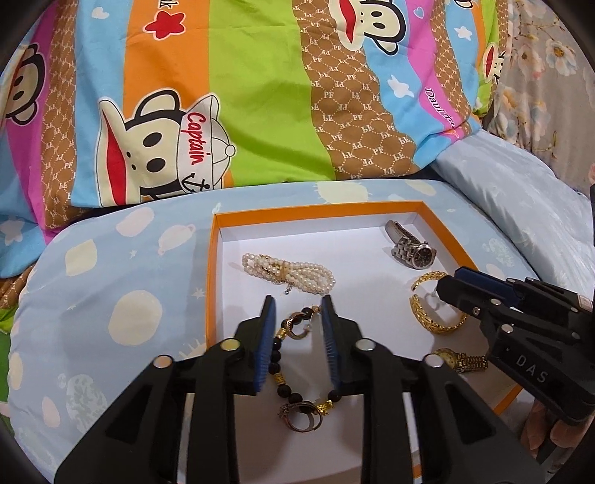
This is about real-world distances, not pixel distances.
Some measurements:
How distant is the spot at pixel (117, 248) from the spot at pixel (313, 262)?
I'd say 19 cm.
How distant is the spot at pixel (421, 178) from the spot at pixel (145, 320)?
It comes to 41 cm.
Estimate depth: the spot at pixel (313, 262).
It's 19 cm away.
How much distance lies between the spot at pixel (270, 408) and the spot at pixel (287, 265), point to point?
Roughly 10 cm.
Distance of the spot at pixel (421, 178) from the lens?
Roughly 34 cm.
